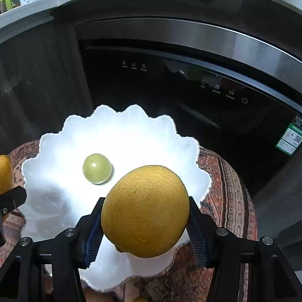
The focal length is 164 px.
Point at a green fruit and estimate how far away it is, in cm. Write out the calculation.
Position in the image: (97, 168)
Opposite edges: (87, 156), (107, 181)
Apparent size = √((107 - 87)² + (181 - 156)²) = 32 px
Real size ≈ 5.1 cm
Distance = focal length · real size / apparent size = 164 · 5.1 / 32 = 26.1 cm
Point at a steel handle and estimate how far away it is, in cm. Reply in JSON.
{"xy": [196, 37], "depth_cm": 21.1}
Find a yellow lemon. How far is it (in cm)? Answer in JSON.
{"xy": [145, 210], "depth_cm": 8.0}
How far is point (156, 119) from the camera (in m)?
0.272
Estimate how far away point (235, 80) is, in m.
0.227
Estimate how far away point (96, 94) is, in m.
0.491
